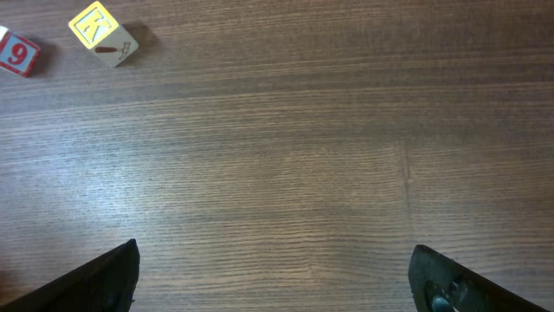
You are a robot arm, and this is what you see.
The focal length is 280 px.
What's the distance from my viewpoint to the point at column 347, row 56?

It's roughly 22.9 centimetres from the lens.

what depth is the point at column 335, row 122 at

22.1 centimetres or so.

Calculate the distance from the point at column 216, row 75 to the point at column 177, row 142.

Approximately 6.3 centimetres.

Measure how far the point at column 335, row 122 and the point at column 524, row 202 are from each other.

Straight line: 15.1 centimetres.

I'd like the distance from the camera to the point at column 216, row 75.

Around 23.1 centimetres.

